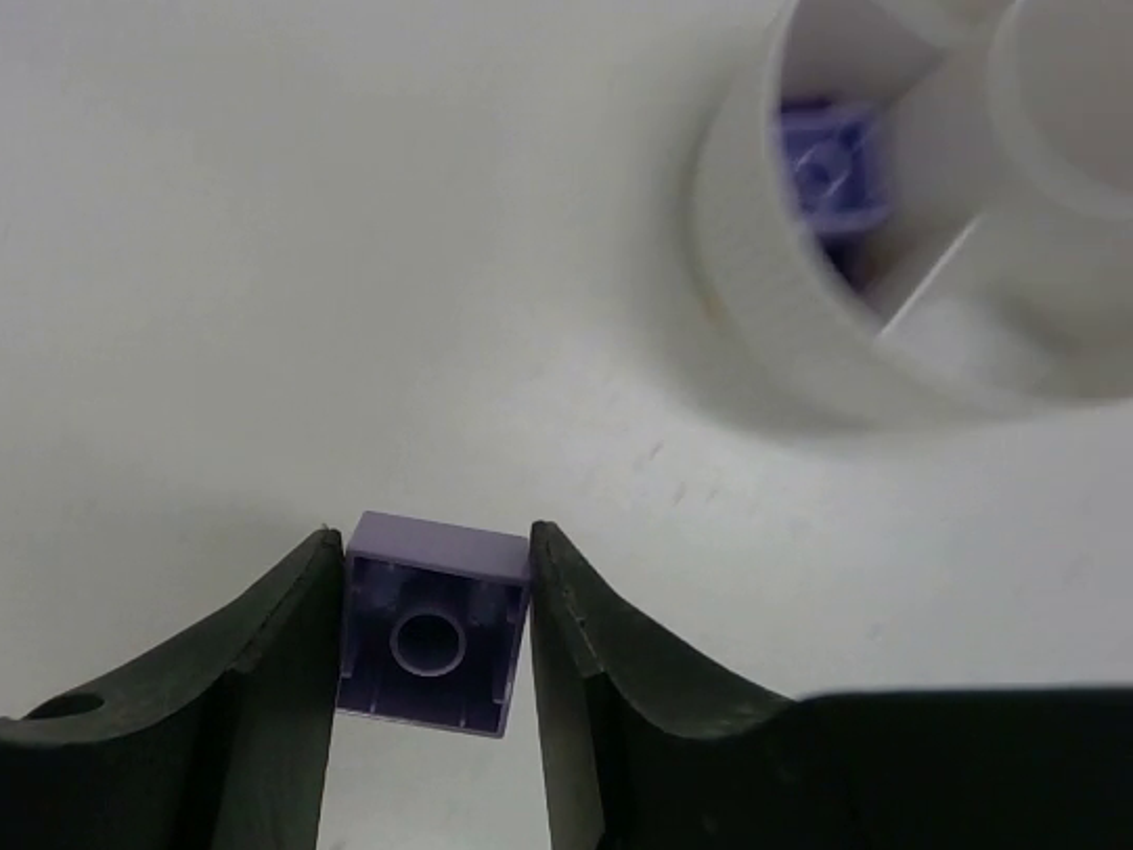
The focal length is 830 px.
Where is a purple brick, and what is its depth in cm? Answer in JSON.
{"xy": [436, 593], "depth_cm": 13.8}
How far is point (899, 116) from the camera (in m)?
0.213
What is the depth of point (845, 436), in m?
0.303
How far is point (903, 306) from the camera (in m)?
0.214
